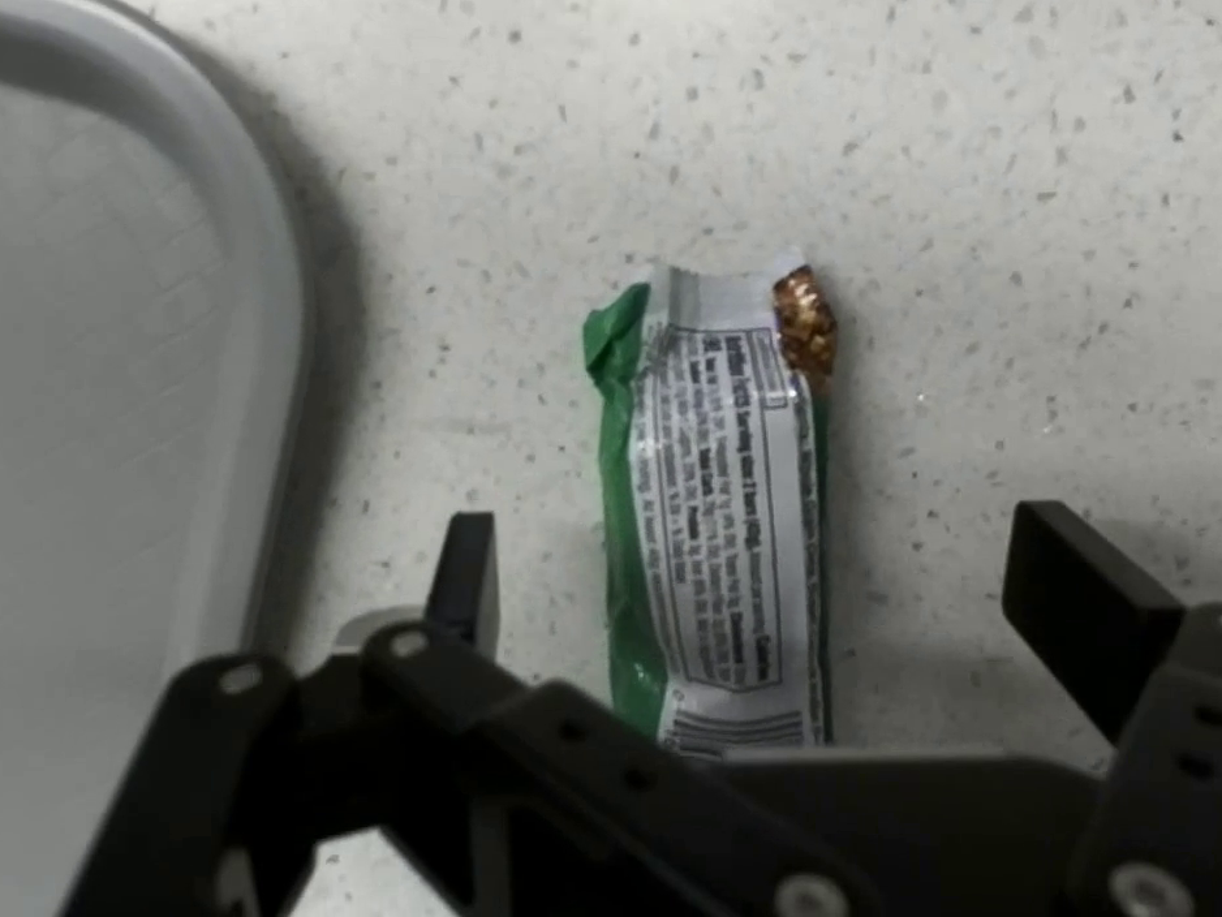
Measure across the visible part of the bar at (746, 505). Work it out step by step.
Physical span ~ 3.9 cm
Edge pixels: (604, 517), (824, 500)
Span in the image = sqrt((824 - 604)**2 + (517 - 500)**2) = 221 px
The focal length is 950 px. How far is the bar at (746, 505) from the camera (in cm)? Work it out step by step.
Depth = focal length * physical span / span in the image = 950 * 3.9 / 221 = 16.8 cm
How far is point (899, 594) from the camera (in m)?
0.194
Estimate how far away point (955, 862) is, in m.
0.081
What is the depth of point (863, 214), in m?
0.180
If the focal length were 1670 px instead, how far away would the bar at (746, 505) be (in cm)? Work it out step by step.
Depth = focal length * physical span / span in the image = 1670 * 3.9 / 221 = 29.5 cm
